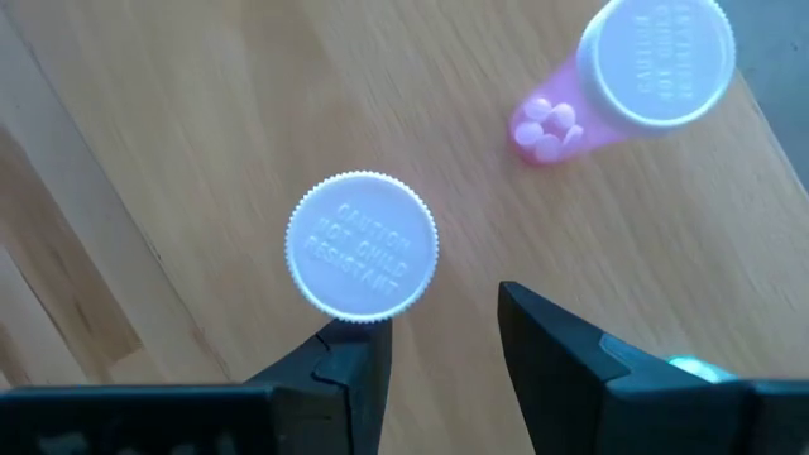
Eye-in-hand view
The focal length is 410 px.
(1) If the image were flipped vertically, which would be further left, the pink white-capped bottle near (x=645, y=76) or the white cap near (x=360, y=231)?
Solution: The white cap.
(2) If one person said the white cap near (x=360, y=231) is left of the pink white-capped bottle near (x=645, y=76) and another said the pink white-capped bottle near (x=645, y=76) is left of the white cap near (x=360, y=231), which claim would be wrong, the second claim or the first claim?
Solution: The second claim.
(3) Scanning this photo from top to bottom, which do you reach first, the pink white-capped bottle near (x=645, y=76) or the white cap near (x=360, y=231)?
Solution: The pink white-capped bottle.
